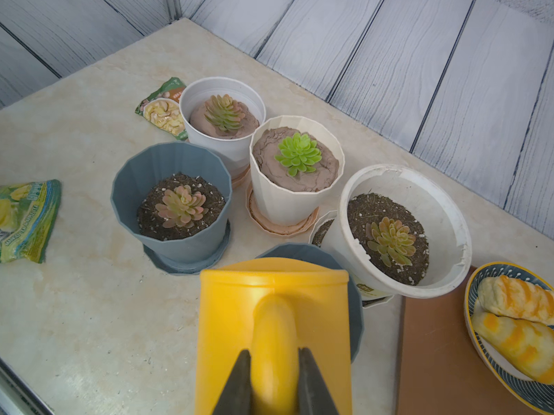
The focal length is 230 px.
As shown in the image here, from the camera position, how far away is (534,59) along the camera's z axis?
389mm

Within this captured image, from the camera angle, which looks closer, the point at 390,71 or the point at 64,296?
the point at 64,296

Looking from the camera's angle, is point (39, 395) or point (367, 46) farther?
point (367, 46)

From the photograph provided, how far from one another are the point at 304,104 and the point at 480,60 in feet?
1.08

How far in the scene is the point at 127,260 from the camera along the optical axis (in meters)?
0.35

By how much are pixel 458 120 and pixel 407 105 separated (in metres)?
0.10

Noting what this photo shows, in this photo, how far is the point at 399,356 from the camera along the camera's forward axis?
1.118 ft

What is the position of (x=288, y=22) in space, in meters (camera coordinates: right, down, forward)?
(0.027, -0.392, 0.558)

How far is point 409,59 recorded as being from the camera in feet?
1.55

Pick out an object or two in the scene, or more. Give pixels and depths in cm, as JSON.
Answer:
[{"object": "mango tea packet", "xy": [1, 226], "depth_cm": 33.6}]

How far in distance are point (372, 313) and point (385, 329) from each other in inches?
1.13

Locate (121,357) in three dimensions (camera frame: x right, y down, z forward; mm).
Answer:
(-209, 187, 298)

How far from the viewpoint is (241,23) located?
61.4 centimetres

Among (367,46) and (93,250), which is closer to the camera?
(93,250)

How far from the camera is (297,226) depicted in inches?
15.63

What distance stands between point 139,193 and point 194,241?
0.11m

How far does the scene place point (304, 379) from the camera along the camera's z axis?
73mm

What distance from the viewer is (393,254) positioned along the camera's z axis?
29.4 cm
